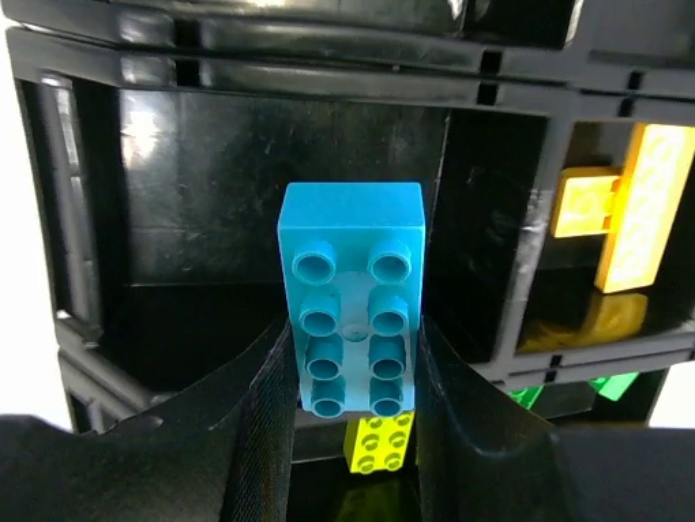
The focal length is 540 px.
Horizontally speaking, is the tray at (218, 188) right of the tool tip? no
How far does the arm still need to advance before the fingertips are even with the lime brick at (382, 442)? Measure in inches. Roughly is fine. Looks like 1 inch.
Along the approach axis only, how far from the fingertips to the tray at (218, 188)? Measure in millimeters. Roughly 86 millimeters.
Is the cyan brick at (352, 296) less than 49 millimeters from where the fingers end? yes
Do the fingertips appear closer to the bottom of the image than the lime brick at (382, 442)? No.
